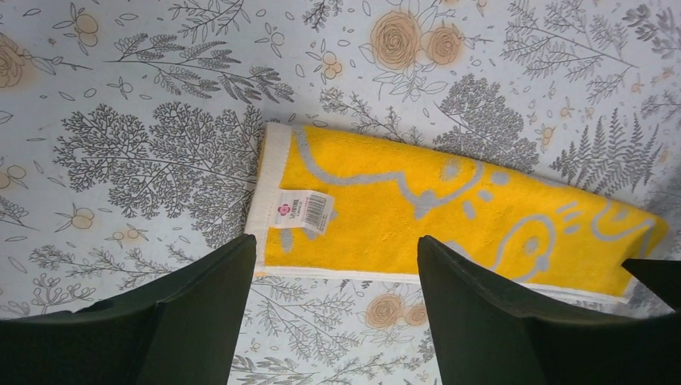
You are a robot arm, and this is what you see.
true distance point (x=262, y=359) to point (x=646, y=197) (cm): 46.2
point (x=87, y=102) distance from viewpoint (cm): 20.4
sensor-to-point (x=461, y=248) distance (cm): 32.3
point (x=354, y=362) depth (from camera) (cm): 34.2
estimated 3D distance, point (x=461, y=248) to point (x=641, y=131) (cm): 24.0
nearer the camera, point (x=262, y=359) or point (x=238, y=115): point (x=238, y=115)
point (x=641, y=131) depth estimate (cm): 36.2
